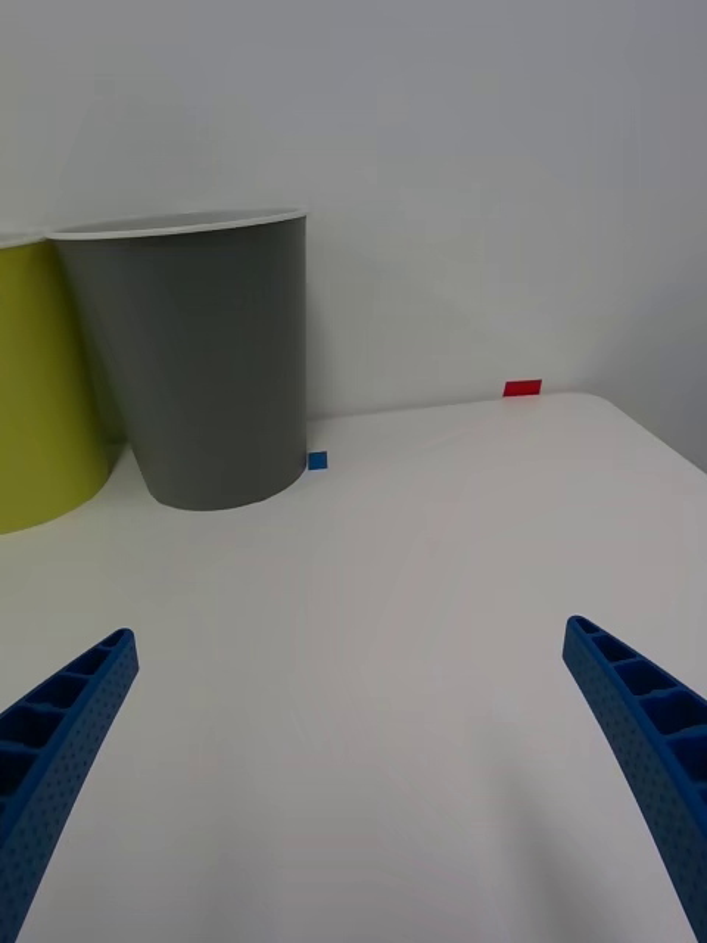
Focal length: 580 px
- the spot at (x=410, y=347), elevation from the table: 2.9 in
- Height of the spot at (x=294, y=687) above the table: 0.0 in
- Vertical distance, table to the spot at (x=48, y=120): 12.4 in
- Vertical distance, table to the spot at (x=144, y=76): 13.4 in
